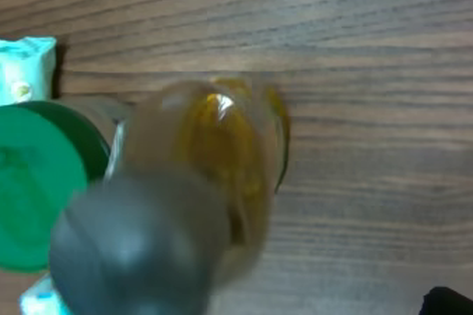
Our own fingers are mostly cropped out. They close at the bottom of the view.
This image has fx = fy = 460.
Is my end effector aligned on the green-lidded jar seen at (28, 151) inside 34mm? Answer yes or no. no
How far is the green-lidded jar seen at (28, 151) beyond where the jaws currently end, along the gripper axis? 80mm
